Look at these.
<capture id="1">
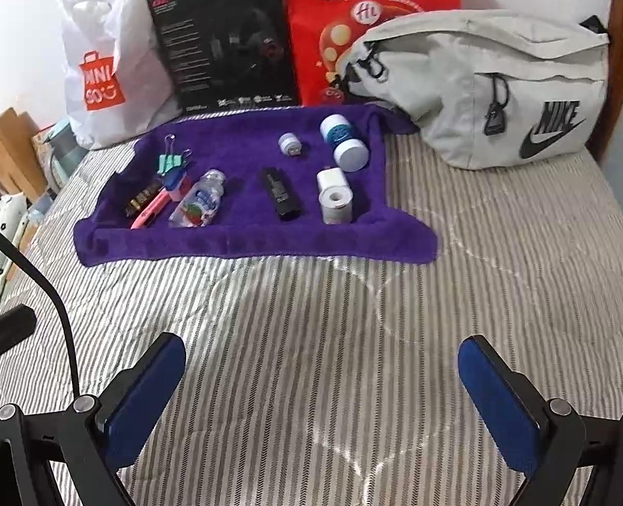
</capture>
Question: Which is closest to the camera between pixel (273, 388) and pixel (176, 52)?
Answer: Pixel (273, 388)

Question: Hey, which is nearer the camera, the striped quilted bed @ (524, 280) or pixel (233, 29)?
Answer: The striped quilted bed @ (524, 280)

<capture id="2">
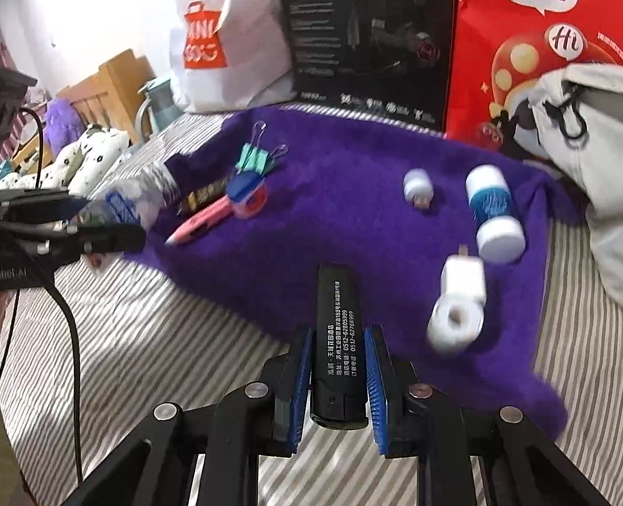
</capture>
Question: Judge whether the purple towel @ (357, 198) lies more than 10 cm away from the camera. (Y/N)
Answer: Y

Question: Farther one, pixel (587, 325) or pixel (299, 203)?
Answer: Pixel (299, 203)

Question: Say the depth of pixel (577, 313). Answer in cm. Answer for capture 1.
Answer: 22.3 cm

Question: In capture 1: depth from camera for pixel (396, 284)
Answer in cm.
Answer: 27.3 cm

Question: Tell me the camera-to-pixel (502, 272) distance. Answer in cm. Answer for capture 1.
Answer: 26.4 cm

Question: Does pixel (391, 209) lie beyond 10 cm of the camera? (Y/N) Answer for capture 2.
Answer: Y

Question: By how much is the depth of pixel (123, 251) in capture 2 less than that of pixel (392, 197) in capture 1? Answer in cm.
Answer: 17.9 cm

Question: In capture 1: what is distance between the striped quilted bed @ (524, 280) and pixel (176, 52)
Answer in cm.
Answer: 55.6 cm

